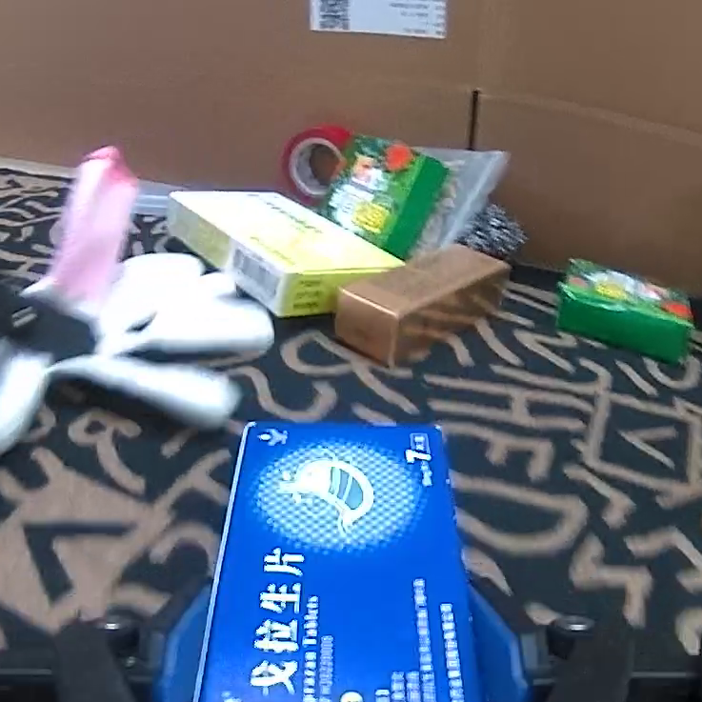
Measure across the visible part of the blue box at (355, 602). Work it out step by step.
True size ≈ 4.3 cm
Edge pixels: (212, 599), (467, 606)
Apparent size = √((467 - 212)² + (606 - 599)²) = 255 px
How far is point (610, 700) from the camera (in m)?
0.075
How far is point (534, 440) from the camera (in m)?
0.252
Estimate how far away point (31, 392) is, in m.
0.221
